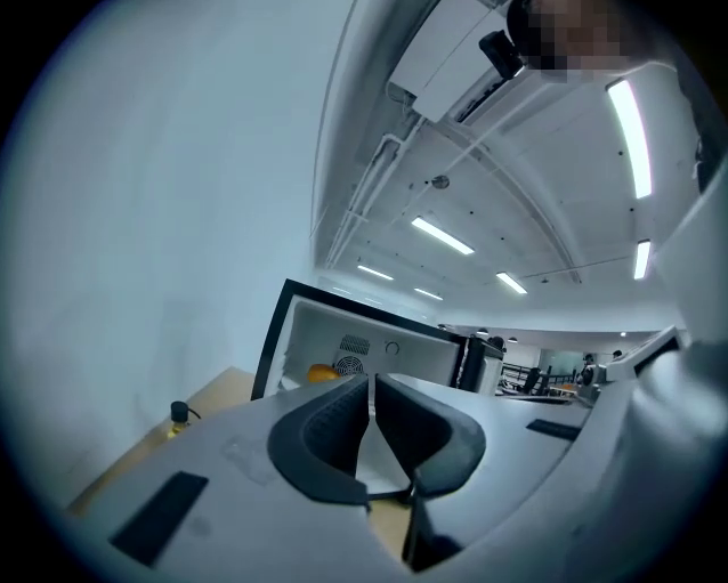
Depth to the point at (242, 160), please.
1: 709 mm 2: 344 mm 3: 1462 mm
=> 2
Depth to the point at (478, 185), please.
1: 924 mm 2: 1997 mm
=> 2
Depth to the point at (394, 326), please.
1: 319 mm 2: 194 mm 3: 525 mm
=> 1
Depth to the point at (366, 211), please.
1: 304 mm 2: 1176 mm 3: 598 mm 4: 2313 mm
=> 4
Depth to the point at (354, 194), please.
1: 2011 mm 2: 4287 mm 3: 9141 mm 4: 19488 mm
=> 1
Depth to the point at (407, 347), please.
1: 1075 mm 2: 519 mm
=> 2
